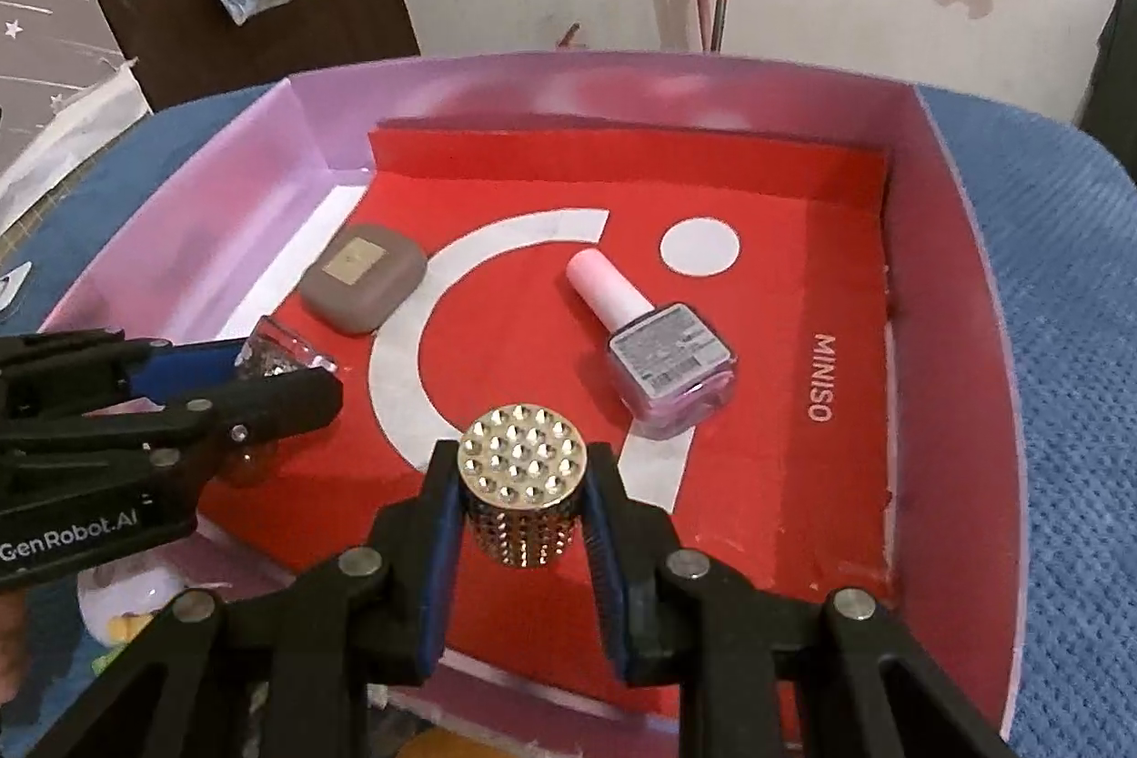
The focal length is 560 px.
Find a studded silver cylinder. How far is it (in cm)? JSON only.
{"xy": [520, 459], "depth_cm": 10.4}
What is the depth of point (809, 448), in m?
0.151
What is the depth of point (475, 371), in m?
0.201
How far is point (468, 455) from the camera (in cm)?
10.5
